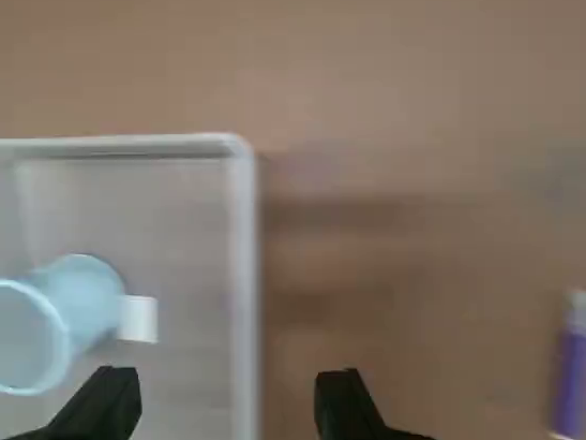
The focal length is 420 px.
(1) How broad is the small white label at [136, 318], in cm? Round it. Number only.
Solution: 4
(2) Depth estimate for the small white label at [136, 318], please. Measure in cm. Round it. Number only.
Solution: 39
